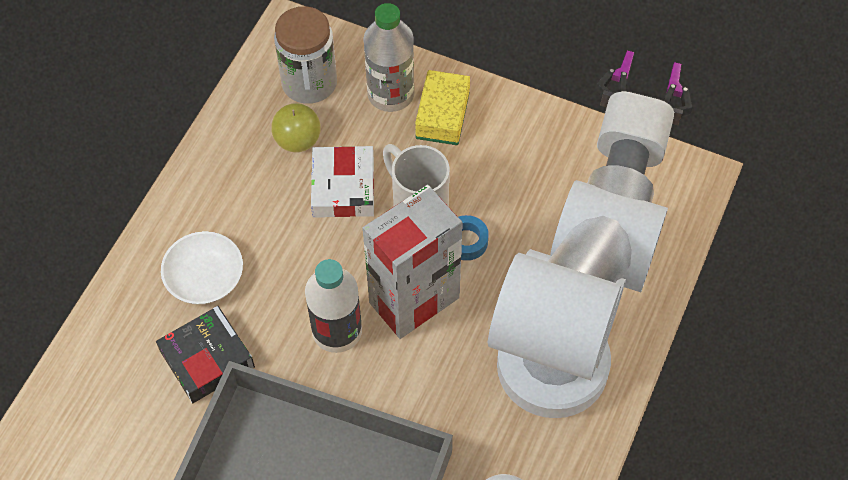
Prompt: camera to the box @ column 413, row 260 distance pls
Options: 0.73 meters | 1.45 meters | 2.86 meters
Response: 1.45 meters

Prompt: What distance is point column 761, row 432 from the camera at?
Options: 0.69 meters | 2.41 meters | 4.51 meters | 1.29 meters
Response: 2.41 meters

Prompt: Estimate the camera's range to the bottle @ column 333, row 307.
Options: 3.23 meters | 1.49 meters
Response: 1.49 meters

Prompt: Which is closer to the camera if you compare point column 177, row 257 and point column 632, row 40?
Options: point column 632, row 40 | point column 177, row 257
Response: point column 177, row 257

